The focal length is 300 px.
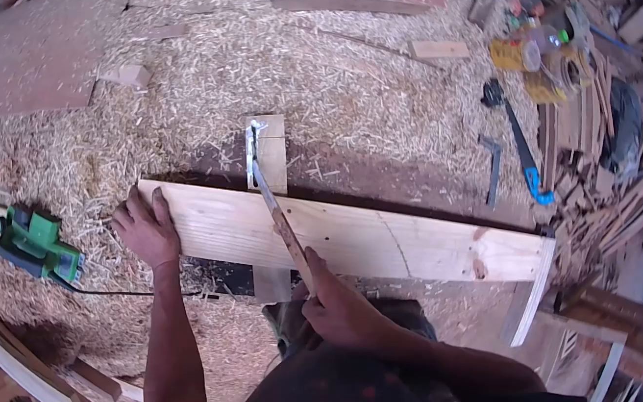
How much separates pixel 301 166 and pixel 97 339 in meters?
0.708

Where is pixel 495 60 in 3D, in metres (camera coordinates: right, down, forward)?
(0.531, -0.414, 0.716)

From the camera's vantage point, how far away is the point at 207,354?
112.3 cm

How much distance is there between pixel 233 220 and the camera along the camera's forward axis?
0.538 metres

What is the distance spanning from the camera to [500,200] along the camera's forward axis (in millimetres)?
790

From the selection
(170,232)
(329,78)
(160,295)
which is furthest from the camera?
(329,78)

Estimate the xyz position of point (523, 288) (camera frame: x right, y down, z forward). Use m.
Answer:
(0.691, 0.280, 0.814)

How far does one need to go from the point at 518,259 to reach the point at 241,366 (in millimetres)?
1312

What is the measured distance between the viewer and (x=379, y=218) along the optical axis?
24.06 inches

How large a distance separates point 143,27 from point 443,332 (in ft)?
6.780

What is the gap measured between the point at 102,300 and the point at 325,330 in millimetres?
585

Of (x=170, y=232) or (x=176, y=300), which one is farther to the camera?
(x=170, y=232)

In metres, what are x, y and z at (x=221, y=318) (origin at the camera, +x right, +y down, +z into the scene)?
(-0.389, 0.472, 1.088)

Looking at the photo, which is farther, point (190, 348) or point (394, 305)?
point (394, 305)

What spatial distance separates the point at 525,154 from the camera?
811 millimetres

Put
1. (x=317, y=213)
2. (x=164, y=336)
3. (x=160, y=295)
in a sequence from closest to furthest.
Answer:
(x=164, y=336) → (x=160, y=295) → (x=317, y=213)

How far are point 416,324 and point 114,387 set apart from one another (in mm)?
784

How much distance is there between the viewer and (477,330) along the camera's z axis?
5.468 feet

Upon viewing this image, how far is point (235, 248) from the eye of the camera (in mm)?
544

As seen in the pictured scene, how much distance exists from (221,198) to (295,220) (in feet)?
0.479

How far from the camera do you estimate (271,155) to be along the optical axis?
57.6 cm

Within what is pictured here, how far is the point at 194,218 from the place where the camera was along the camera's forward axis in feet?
1.700
